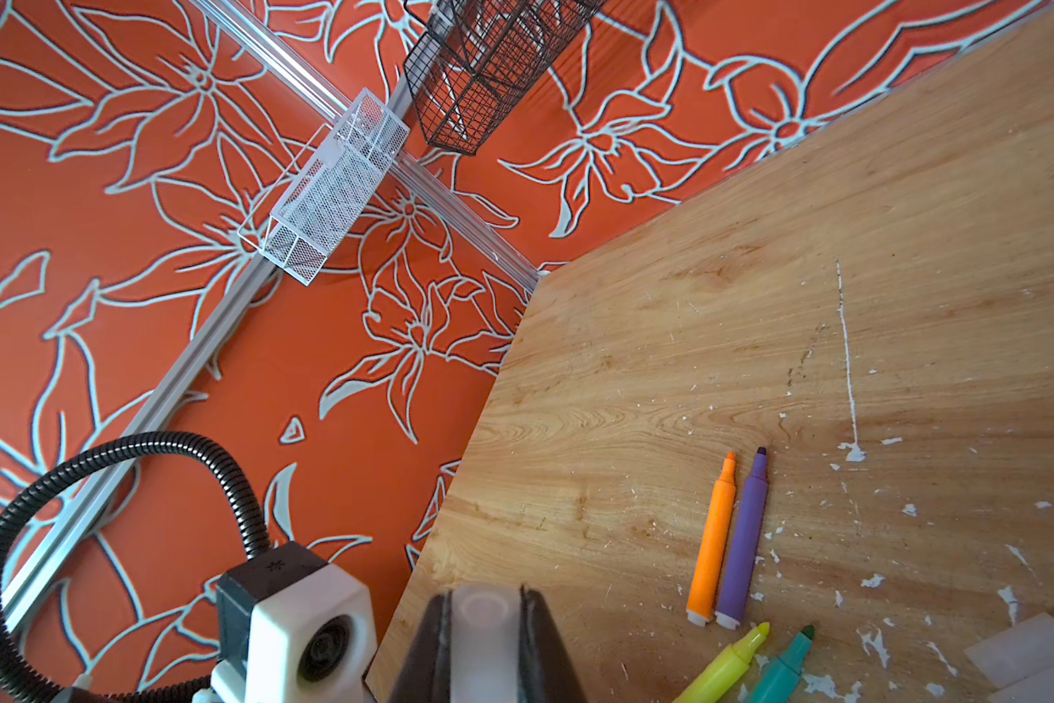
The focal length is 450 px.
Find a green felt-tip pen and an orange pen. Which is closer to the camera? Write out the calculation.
Green felt-tip pen: at (782, 678), depth ≈ 25.6 cm
Orange pen: at (724, 487), depth ≈ 34.6 cm
Compare the depths: 25.6 < 34.6
Closer: green felt-tip pen
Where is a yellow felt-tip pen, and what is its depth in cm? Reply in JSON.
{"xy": [729, 667], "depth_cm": 28.0}
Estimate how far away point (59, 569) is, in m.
0.525
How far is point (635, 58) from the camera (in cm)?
54.6
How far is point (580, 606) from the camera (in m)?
0.408
